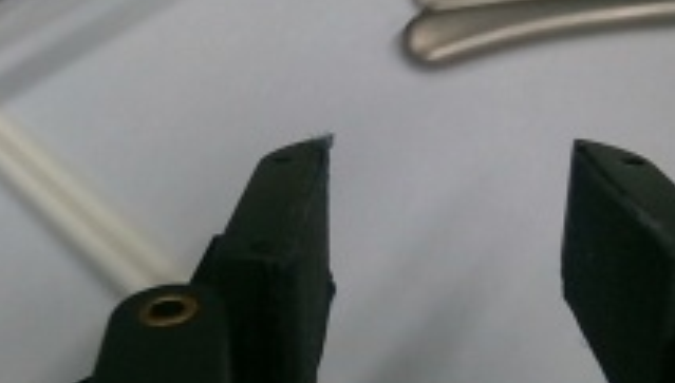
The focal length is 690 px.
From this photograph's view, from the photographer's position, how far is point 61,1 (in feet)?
0.634

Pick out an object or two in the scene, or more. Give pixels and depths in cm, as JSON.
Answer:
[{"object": "white chopsticks", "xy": [36, 188], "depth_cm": 16.3}]

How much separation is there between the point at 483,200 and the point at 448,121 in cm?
2.5

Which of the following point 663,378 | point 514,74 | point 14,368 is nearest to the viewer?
point 663,378

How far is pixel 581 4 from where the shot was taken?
20.2cm

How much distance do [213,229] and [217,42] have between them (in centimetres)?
5.8

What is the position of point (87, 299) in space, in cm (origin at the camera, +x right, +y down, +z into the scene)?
(-5.2, 2.3, 15.1)

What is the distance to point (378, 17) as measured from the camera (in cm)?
19.9

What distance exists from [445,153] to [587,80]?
0.171 feet

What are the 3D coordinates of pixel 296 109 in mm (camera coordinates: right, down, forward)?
(-10, -22, 180)

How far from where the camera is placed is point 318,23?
0.196 meters

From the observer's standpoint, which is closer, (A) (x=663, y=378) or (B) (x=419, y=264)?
(A) (x=663, y=378)

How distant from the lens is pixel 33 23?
0.618 feet

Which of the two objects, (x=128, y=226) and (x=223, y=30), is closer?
(x=128, y=226)

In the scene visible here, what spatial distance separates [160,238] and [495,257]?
0.077m

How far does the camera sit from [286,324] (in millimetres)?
77

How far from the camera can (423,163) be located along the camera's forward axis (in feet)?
0.571

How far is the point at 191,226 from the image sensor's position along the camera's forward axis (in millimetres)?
161
